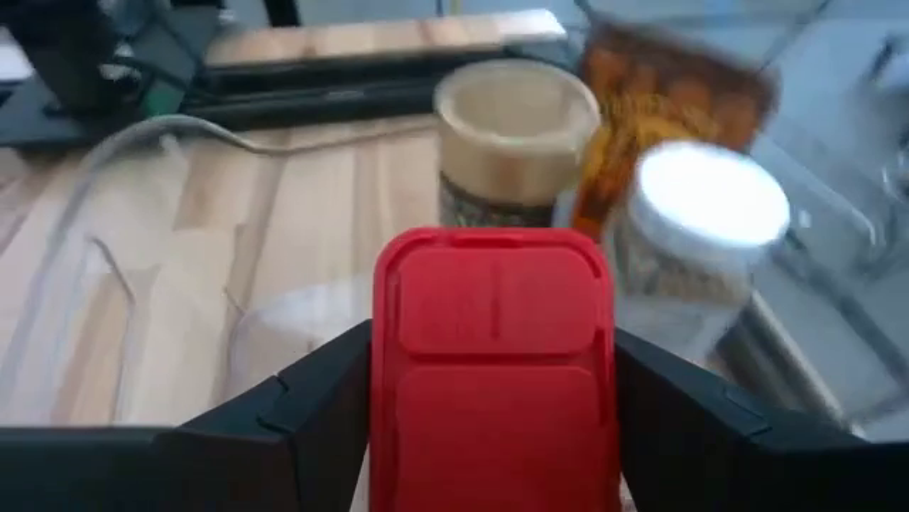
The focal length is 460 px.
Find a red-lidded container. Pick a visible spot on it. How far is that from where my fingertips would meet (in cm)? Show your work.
Where the fingertips would meet: pixel (496, 337), depth ~ 10.9 cm
Red-lidded container: pixel (493, 428), depth ~ 8.5 cm
Forward = object depth - fingertip depth = 8.5 - 10.9 = -2.4 cm
Right of the fingertips ~ -0.3 cm
Down from the fingertips ~ 1.3 cm
Total distance = sqrt(forward**2 + right**2 + down**2) = sqrt((-2.4)**2 + (-0.3)**2 + 1.3**2) = 2.7 cm
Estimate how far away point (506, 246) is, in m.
0.094
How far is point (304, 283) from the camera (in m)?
0.260
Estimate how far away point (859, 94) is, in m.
2.002
